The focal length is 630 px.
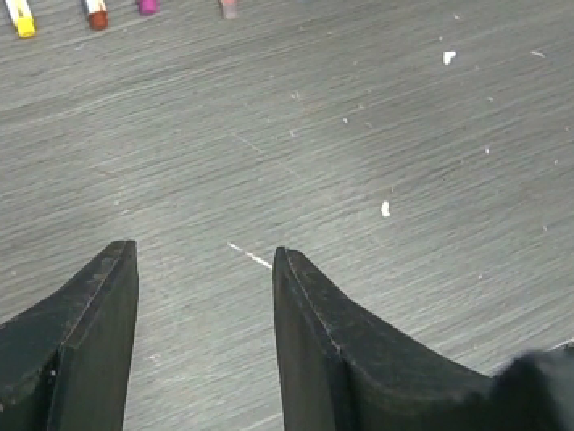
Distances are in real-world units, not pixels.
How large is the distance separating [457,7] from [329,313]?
0.354 m

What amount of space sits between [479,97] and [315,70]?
0.109m

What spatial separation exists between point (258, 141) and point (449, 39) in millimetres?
143

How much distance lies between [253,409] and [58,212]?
0.150m

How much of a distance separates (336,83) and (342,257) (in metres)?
0.103

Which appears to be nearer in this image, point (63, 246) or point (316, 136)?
point (63, 246)

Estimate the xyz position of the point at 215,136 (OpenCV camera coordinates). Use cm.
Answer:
(-4.1, -4.5, 35.3)

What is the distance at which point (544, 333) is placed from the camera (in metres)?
0.409

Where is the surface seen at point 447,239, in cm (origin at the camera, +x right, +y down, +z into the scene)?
(9.5, 1.4, 39.3)

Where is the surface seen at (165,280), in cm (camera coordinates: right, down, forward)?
(-6.6, 3.5, 33.8)

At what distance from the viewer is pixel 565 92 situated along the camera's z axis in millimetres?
428

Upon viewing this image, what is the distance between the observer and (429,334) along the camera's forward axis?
0.385 meters

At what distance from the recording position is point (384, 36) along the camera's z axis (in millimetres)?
391

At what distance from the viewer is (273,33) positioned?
0.368 m

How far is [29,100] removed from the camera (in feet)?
1.055

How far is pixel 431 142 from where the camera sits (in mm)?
395

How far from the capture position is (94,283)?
4.37 inches

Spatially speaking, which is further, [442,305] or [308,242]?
[442,305]

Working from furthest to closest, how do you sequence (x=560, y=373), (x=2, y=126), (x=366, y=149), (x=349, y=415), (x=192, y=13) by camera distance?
(x=366, y=149) > (x=192, y=13) > (x=2, y=126) > (x=349, y=415) > (x=560, y=373)

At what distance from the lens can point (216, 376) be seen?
34.4 cm

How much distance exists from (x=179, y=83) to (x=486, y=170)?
19.6cm

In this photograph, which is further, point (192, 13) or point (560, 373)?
point (192, 13)

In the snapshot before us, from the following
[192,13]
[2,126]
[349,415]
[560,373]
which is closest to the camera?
[560,373]
